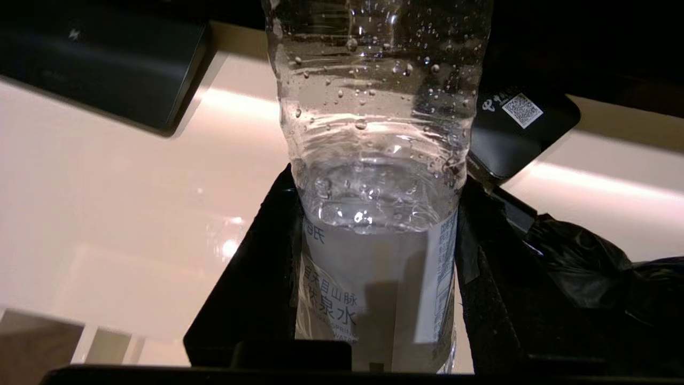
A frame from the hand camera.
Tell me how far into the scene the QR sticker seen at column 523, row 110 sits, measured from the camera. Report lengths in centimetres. 25.5 centimetres.
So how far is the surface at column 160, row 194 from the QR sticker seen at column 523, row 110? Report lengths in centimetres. 28.7 centimetres.
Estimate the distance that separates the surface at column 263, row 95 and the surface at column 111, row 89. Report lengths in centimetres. 12.0 centimetres.
